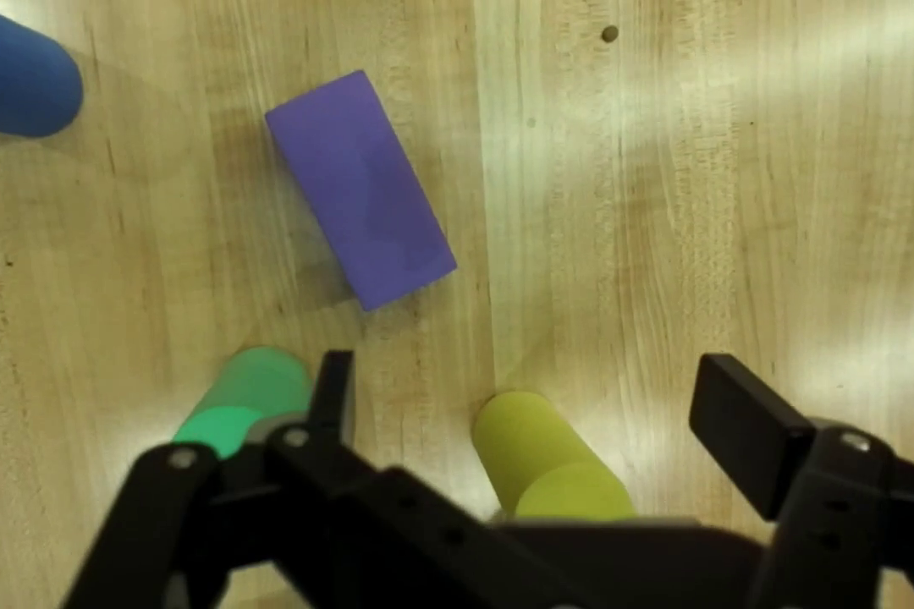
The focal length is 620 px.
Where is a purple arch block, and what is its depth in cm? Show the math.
Location: (360, 191)
Edge pixels: (312, 90), (410, 292)
Apparent size = √((410 - 312)² + (292 - 90)²) = 225 px
Physical size ≈ 7.6 cm
Distance = focal length × physical size / apparent size = 620 × 7.6 / 225 = 20.9 cm
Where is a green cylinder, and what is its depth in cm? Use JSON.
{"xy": [259, 385], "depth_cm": 20.8}
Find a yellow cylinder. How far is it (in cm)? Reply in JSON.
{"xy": [537, 452], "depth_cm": 20.8}
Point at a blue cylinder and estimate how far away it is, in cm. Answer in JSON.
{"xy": [5, 75], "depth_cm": 19.2}
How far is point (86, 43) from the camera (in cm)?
23.9
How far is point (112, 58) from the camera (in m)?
0.240
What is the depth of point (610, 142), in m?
0.255
